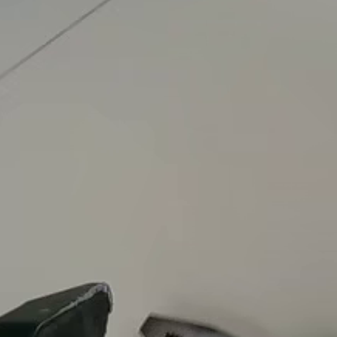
Which one is closer up, point <218, 308> or point <42, 25>? -> Point <218, 308>.
distance from camera to point <214, 292>? Say it as you would aloud. -> Ten inches.
How much distance lies between point <170, 30> and point <65, 48>, point to point? Say it as you would aloud. -> Two inches.
What is the distance between point <42, 25> and point <218, 308>, measured point to point? Say it as you would aloud. -> Eight inches.
Is the camera closer to point <169, 328> than to point <170, 30>? Write 1 for yes and 0 for no. -> 1
Is the camera more than 7.4 inches away from point <144, 326>? Write 1 for yes and 0 for no. -> 1
What distance separates point <65, 48> from the camera? Say it as you would aloud. -> Fourteen inches.
